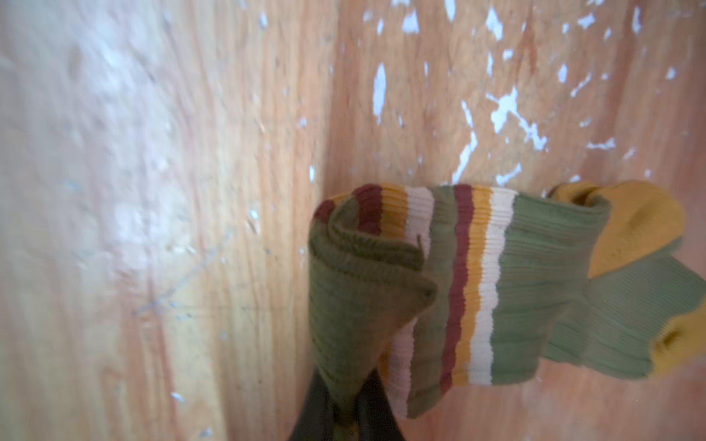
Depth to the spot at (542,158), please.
4.6 inches.
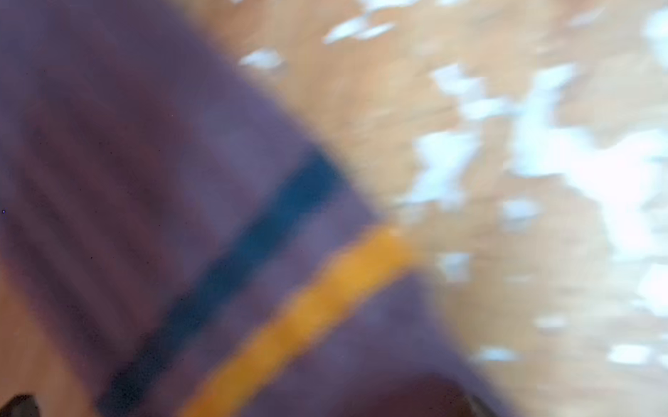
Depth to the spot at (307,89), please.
4.3 inches.
